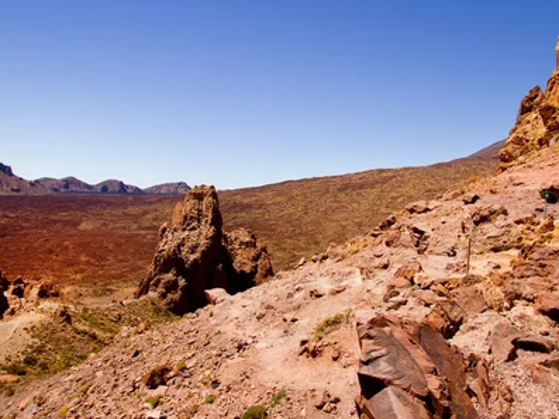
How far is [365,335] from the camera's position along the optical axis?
6.96 m

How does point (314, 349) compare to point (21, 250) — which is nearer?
point (314, 349)

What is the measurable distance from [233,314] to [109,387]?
414cm

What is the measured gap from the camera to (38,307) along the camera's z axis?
73.1ft

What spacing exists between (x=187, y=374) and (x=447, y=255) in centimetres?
861

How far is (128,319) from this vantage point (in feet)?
79.3

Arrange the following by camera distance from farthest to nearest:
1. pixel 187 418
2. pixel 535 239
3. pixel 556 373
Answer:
1. pixel 535 239
2. pixel 187 418
3. pixel 556 373

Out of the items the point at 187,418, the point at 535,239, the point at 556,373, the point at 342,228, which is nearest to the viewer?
the point at 556,373

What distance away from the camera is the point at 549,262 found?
33.5 ft

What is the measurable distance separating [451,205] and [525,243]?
5.82 metres

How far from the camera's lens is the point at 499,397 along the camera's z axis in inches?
238

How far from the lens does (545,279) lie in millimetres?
9255

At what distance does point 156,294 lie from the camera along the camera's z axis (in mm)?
27076

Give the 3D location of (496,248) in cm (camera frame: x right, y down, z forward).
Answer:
(650, 116, 1281)

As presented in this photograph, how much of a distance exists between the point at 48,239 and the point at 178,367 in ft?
221

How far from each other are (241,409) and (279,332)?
336 cm

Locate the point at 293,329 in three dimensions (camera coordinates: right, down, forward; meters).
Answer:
(0.38, 3.13, 11.30)

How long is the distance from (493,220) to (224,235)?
801 inches

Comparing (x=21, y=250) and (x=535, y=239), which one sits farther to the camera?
(x=21, y=250)

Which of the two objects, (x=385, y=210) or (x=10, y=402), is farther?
(x=385, y=210)

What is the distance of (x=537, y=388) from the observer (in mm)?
6150

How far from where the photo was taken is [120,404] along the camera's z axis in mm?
10212

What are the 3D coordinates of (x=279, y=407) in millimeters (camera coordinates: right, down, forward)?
(9, 3576, 7867)
